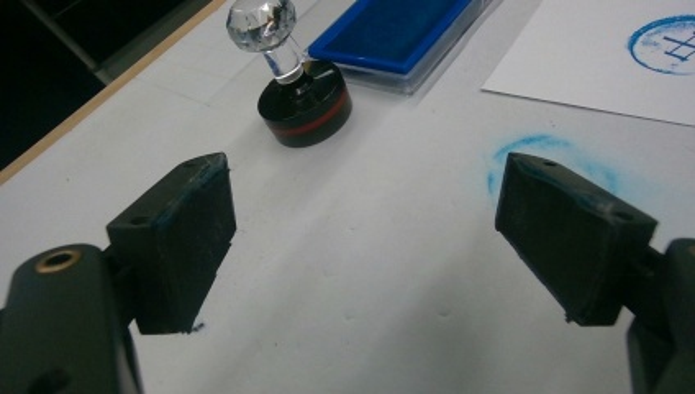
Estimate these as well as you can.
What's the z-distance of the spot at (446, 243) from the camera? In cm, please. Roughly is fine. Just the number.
14
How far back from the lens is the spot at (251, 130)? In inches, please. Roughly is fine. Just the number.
9
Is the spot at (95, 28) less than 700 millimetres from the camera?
No
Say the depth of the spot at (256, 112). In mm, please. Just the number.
246
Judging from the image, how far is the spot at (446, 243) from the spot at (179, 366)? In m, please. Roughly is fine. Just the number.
0.12
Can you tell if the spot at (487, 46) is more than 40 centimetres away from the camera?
No
